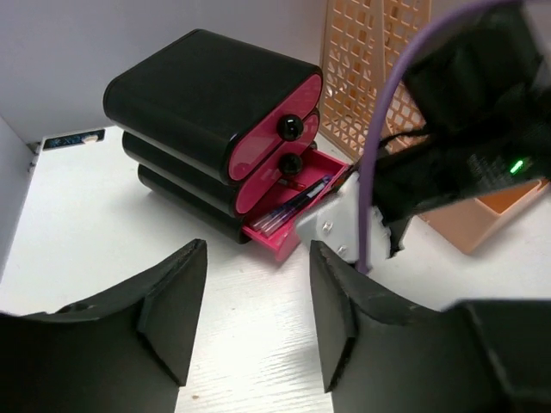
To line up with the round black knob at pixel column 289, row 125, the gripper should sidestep right.
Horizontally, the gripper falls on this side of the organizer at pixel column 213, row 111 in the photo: right
